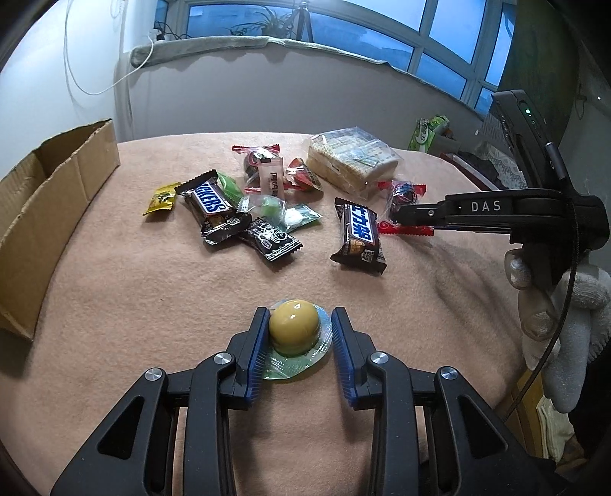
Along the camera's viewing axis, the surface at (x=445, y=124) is 73cm out.
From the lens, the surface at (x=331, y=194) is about 23cm away.
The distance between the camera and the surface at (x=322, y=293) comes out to 15cm.
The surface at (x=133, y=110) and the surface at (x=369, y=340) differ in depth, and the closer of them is the surface at (x=369, y=340).
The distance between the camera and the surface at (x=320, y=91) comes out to 64cm.
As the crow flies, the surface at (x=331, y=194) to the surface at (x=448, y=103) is 99cm.
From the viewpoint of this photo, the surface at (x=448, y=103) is 72cm away.
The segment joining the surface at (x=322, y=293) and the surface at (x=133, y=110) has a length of 81cm.
